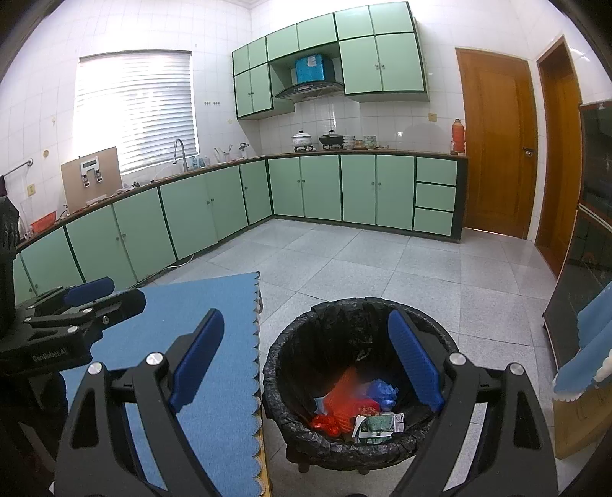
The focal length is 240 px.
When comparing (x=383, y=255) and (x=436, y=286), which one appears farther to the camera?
(x=383, y=255)

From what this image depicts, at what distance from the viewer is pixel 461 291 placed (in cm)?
120.9

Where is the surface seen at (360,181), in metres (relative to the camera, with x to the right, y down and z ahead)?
(0.493, -0.638, 2.069)

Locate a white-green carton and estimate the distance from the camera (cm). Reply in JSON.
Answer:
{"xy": [377, 424], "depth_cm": 37.6}

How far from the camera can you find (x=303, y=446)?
223 mm

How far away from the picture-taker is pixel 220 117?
240.0 centimetres

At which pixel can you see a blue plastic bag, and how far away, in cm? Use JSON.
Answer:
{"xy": [384, 392], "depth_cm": 42.5}

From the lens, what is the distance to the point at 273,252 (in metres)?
1.95

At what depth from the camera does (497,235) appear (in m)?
1.85

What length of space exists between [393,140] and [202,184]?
196.3 cm

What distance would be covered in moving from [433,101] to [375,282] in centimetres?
193.5

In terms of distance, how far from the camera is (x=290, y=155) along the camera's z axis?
236.0cm

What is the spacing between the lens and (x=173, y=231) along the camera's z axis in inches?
68.91

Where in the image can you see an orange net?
[342,400]

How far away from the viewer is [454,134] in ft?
5.15

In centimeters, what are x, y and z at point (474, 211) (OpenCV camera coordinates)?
(175.2, -40.6, 198.0)

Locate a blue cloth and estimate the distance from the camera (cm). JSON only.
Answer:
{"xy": [237, 357], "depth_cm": 38.5}

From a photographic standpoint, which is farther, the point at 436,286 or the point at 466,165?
the point at 466,165

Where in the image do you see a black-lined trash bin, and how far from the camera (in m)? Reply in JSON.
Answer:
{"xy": [344, 329], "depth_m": 0.467}

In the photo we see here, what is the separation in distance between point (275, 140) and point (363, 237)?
1869 mm

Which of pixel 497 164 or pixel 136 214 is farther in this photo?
pixel 497 164

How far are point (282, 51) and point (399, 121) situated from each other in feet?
5.00
